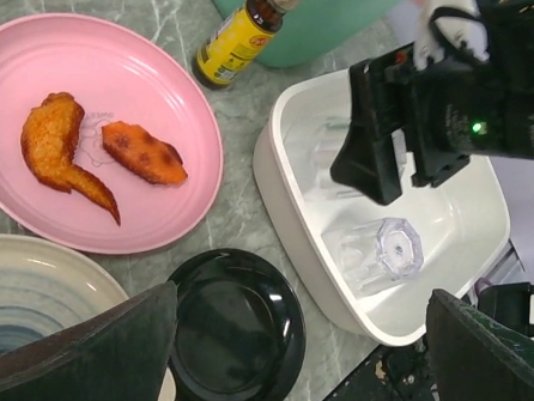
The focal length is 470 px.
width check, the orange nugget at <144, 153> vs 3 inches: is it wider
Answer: no
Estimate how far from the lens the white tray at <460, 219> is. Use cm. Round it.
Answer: About 68 centimetres from the camera.
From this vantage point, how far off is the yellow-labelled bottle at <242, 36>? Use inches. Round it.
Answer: The camera is 16 inches from the yellow-labelled bottle at <242, 36>.
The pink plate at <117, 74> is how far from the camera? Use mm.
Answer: I'd say 403 millimetres.
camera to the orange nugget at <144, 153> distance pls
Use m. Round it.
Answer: Close to 0.38 metres.
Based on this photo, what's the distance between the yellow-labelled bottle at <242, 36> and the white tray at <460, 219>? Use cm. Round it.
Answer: About 42 centimetres apart.
